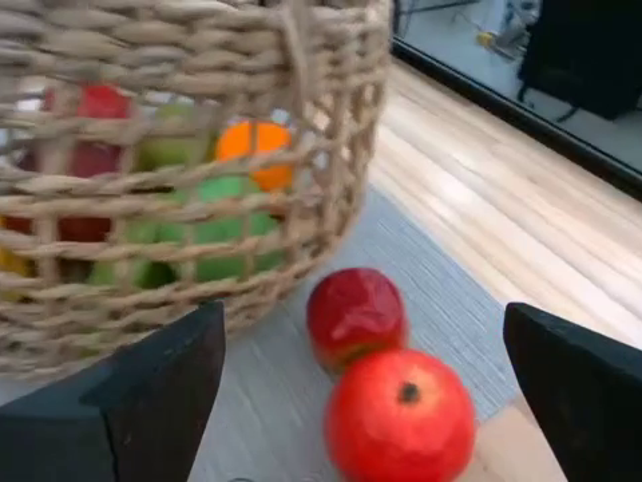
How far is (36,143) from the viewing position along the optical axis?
0.535ft

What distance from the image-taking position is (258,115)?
17.6 centimetres

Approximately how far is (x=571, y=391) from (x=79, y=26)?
0.568ft

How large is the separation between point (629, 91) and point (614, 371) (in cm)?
268.1

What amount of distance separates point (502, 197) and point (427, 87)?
22.3 cm

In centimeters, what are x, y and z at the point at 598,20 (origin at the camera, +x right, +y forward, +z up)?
(136.1, 207.5, 107.9)

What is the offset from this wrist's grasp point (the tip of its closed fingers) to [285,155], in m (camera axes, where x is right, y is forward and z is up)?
(-0.029, 0.083, 0.057)

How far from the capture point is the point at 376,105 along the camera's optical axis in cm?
22.8

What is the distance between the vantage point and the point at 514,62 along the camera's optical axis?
269.6 cm

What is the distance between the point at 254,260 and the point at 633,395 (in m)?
0.17

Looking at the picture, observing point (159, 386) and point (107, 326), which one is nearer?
point (159, 386)

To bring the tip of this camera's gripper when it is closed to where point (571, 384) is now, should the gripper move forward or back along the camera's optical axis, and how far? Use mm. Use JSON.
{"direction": "back", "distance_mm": 28}

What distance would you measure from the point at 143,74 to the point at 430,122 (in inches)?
15.52

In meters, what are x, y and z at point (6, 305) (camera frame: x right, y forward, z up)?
(-0.137, 0.190, -0.028)

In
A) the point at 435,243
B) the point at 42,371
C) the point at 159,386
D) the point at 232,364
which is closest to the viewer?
the point at 159,386

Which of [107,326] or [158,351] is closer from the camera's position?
[158,351]

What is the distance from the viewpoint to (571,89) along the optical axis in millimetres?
2283

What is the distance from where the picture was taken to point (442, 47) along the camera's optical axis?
2.84 meters

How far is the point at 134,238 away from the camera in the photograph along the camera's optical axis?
18.3 centimetres

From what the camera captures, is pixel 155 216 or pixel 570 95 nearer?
pixel 155 216

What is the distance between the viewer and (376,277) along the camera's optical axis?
26.2cm

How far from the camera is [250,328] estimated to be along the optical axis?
11.73 inches

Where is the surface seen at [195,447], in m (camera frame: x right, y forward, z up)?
(-0.026, 0.089, -0.042)

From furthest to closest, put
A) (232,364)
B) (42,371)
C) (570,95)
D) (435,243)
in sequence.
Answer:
(570,95), (435,243), (232,364), (42,371)

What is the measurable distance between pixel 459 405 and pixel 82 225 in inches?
7.30

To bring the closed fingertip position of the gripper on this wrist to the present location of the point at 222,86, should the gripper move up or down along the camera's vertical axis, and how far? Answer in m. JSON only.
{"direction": "up", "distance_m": 0.077}

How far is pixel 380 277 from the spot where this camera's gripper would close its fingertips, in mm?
156
